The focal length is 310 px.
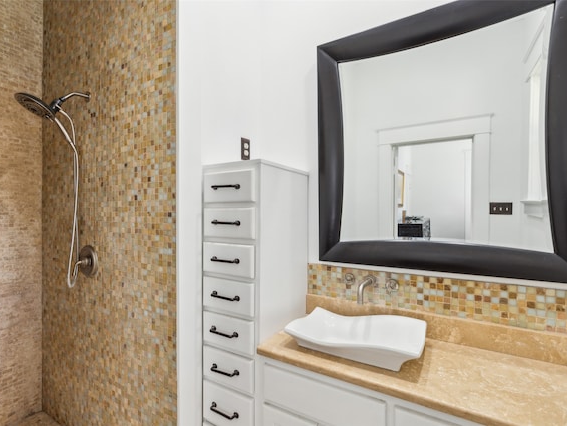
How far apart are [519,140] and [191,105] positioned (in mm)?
1279

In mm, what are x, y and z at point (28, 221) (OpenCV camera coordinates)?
(-1577, 56, 1868)

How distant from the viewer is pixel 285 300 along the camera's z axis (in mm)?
1423

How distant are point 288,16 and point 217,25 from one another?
43 centimetres

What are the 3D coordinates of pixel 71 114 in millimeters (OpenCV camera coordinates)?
(-1202, -557, 1719)

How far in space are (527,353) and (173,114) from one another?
1633mm

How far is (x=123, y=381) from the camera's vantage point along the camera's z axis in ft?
4.79

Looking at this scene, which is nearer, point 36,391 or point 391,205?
point 391,205

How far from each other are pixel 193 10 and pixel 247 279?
3.78ft

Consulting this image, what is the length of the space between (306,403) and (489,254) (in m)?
0.88

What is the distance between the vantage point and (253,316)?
4.13 ft

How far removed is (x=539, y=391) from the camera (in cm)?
96

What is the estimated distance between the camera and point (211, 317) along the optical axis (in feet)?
4.43

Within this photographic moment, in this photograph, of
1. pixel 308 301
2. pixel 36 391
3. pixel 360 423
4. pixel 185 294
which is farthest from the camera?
pixel 36 391

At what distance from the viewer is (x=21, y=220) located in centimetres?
183

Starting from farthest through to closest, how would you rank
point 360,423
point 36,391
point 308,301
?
point 36,391, point 308,301, point 360,423

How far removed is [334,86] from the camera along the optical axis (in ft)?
4.93

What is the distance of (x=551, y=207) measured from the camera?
111 centimetres

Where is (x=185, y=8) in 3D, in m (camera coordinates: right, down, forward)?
(-0.40, -0.84, 1.27)

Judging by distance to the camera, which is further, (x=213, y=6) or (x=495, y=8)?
(x=213, y=6)

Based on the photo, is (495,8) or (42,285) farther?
(42,285)

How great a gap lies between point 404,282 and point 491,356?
387 millimetres

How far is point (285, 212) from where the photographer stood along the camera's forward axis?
1416 millimetres
